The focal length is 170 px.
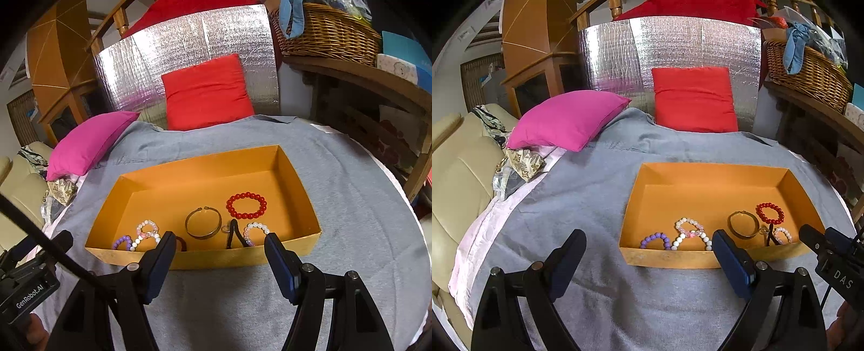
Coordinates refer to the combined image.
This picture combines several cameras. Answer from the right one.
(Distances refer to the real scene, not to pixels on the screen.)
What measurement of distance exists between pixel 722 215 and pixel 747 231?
59 mm

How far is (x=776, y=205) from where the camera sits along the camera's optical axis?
0.291 meters

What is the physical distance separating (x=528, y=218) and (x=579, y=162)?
9.13 inches

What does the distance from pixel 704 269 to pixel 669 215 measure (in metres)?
0.125

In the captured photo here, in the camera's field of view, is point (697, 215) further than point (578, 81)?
No

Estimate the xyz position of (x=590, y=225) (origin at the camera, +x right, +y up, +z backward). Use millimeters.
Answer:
(-115, -81, -311)

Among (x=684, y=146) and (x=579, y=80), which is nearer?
(x=684, y=146)

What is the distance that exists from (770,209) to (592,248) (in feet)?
1.219

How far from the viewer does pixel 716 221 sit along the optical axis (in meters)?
0.286

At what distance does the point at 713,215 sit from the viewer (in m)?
0.300

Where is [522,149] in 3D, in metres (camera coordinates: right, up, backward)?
(-0.477, 0.135, -0.492)

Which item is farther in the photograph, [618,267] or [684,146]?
[684,146]

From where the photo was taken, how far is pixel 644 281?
0.223 metres

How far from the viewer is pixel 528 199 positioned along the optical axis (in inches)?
14.62

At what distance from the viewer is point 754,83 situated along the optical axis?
2.125 feet

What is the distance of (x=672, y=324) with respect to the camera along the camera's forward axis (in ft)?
0.540

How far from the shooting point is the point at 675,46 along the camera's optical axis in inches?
24.55
